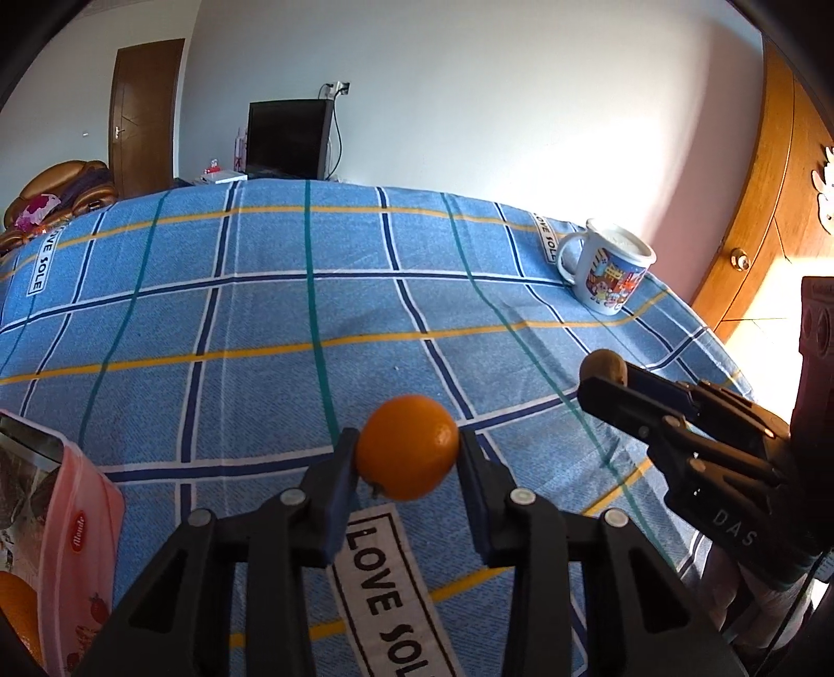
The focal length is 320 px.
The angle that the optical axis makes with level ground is 38 deg.
